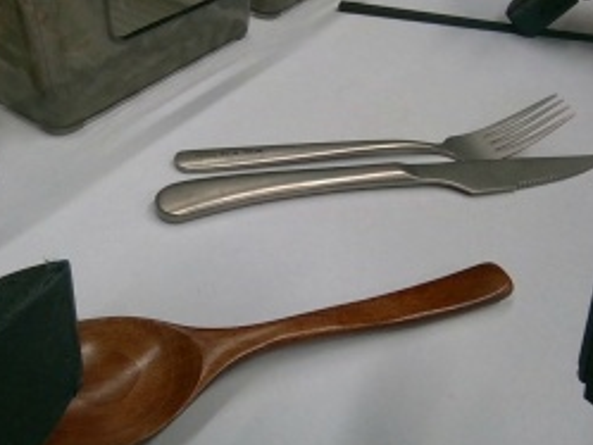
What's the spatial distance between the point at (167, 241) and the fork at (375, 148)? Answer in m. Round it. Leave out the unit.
0.11

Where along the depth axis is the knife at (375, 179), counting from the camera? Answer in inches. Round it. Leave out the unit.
9

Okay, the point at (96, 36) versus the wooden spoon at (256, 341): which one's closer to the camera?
wooden spoon at (256, 341)

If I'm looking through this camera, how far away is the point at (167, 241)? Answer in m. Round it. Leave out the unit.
0.19

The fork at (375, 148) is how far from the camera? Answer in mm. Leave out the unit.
249

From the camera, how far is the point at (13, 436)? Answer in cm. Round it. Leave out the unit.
7

